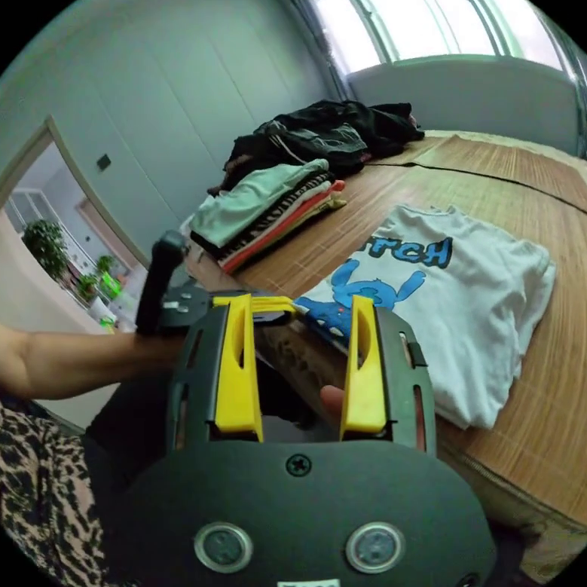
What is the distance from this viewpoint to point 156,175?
145.4cm

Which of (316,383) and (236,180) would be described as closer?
(316,383)

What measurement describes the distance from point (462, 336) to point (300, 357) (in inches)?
9.85

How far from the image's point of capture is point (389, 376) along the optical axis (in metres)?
0.070

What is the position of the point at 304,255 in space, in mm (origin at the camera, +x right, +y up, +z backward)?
(27, 92, -503)

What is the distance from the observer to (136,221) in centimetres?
148.8

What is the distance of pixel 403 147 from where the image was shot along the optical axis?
0.886 m

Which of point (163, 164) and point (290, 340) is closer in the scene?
point (290, 340)

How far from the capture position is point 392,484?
3.5cm

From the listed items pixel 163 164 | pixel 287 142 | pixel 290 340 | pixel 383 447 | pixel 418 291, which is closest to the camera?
pixel 383 447

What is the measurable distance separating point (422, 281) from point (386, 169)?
680 mm

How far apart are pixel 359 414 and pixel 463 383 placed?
20.3 centimetres

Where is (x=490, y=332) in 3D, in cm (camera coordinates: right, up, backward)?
(23.3, -4.3, -17.8)

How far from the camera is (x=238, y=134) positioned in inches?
66.97

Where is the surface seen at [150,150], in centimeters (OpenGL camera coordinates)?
(-123.5, 123.7, -133.2)

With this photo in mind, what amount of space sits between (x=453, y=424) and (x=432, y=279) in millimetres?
222

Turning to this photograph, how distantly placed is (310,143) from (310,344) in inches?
34.72

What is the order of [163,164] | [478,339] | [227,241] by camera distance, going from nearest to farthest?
1. [478,339]
2. [227,241]
3. [163,164]

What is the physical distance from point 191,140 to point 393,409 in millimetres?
2245

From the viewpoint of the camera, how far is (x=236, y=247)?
53.1cm

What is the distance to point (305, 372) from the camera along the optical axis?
1.097 feet

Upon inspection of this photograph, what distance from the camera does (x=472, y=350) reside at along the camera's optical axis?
0.614ft

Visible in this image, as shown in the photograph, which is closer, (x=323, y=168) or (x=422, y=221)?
(x=422, y=221)
